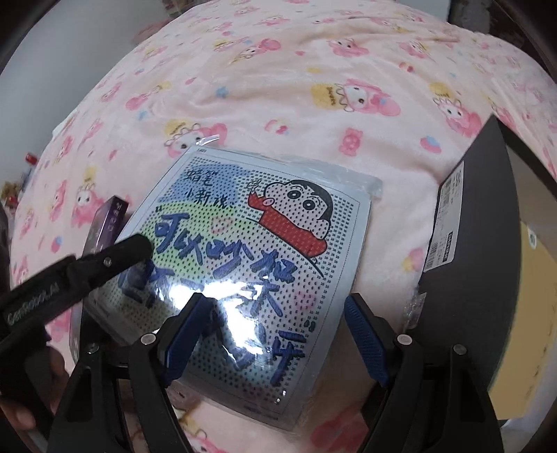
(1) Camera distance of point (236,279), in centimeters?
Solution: approx. 12 centimeters
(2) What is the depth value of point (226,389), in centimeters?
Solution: approx. 10 centimeters
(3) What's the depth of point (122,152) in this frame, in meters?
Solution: approx. 0.21 meters
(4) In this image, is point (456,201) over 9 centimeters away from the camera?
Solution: yes
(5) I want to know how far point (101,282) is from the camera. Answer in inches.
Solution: approx. 4 inches
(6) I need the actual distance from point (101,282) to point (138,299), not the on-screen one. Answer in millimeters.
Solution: approx. 30 millimeters
